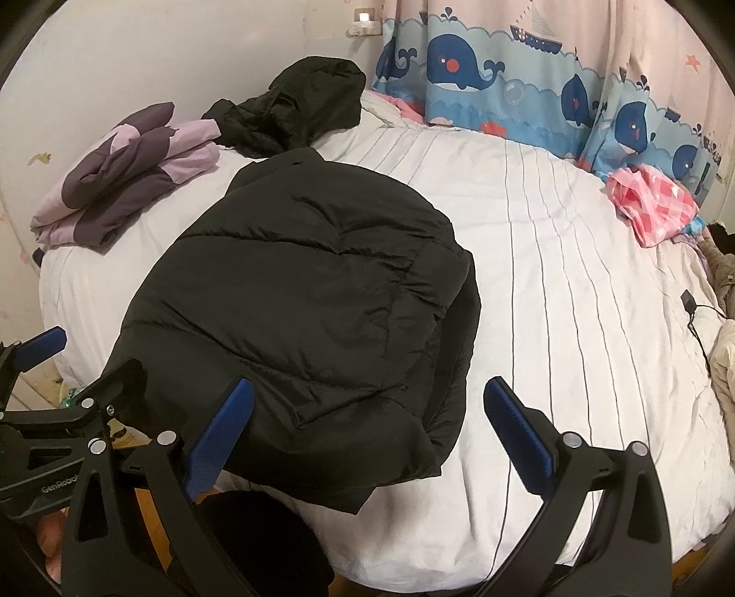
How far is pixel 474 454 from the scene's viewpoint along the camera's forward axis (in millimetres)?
237

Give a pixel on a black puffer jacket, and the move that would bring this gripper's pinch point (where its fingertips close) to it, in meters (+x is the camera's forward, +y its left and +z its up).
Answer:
(312, 299), offset (0.087, 0.044, 0.036)

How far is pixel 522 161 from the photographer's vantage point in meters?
0.750

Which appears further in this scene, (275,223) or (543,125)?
(543,125)

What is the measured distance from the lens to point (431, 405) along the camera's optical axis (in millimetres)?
242

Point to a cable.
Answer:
(695, 334)

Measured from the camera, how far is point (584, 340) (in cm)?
32.9

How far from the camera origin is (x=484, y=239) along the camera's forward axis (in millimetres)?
497

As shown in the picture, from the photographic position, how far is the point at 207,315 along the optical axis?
18.5 centimetres

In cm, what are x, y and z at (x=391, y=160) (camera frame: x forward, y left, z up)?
(73.9, -6.6, 39.5)

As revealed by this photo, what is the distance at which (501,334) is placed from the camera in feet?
1.135

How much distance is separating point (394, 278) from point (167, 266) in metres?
0.214

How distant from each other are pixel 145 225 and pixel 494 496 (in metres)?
0.595

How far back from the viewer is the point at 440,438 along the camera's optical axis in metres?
0.220

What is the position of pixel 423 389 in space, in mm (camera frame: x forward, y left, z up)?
(241, -49, -80)

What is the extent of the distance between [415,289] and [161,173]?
466 mm

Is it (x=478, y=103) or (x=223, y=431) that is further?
(x=478, y=103)

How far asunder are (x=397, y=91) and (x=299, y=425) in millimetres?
1204

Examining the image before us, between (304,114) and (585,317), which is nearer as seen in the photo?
(585,317)
